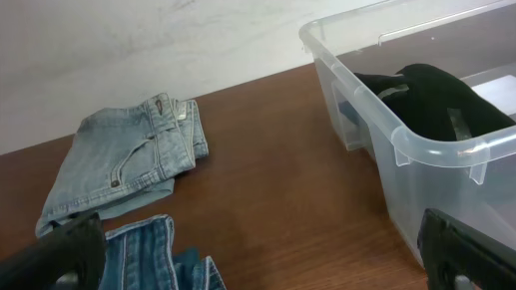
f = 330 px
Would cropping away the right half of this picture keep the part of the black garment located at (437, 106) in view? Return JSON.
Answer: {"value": "no"}
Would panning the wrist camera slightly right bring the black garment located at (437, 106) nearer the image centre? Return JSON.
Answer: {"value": "yes"}
